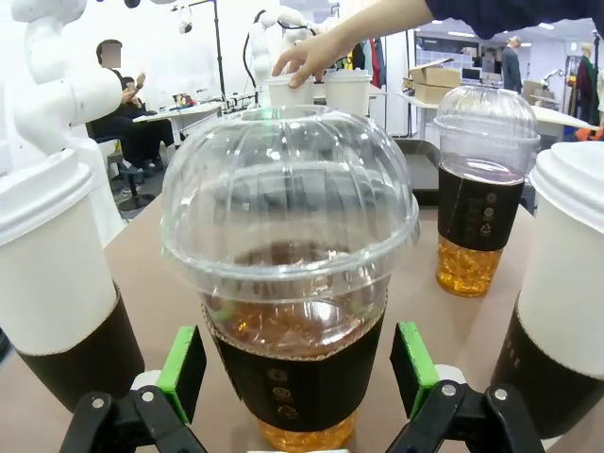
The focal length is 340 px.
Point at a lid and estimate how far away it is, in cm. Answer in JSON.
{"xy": [307, 181], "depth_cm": 8.5}
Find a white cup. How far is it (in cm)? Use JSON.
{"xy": [346, 85], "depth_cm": 53.0}
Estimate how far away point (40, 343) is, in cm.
12.2
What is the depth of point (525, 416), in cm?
7.1
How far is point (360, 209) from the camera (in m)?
0.09
